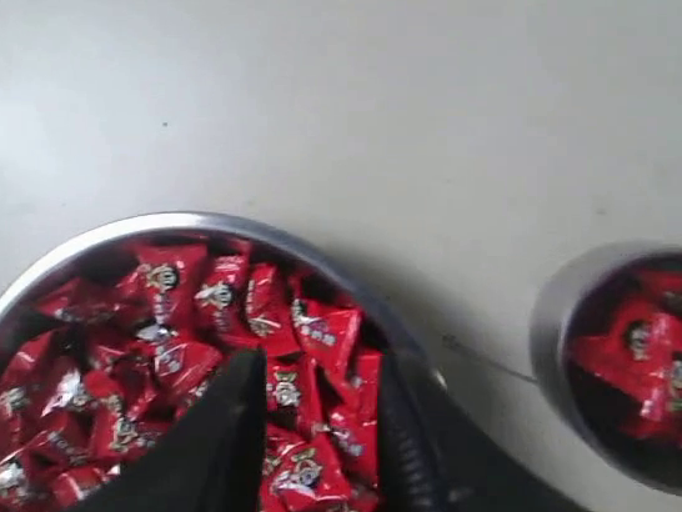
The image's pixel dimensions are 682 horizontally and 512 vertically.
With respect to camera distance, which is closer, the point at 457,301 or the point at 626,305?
the point at 626,305

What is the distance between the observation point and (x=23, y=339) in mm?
278

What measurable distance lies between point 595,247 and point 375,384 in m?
0.10

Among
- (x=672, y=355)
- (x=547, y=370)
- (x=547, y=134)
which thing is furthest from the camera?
(x=547, y=134)

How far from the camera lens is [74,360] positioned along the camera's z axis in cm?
27.9

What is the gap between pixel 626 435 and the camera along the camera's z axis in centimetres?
18.0

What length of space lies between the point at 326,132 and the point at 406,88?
0.131 feet

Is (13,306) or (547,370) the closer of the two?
(547,370)

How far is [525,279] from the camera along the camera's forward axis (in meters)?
0.25

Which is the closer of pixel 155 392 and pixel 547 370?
pixel 547 370

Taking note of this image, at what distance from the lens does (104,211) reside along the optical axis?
0.30 m

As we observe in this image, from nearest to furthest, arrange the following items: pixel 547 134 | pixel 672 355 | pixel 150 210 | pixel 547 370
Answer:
pixel 672 355 < pixel 547 370 < pixel 547 134 < pixel 150 210

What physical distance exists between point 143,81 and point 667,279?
23.8 cm

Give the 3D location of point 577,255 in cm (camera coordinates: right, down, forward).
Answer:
(9.5, 0.0, 25.0)

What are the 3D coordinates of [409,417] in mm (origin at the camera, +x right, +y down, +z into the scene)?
(10, 24, 92)

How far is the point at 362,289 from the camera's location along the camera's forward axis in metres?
0.23

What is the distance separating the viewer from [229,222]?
0.24m

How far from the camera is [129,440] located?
267 mm

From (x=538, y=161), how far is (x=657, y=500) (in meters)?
0.14

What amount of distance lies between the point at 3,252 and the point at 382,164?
19.7 cm

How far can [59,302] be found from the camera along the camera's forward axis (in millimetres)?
259

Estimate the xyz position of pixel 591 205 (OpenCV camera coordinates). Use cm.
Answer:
(10.0, -2.0, 25.0)

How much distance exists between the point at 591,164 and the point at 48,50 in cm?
26.3
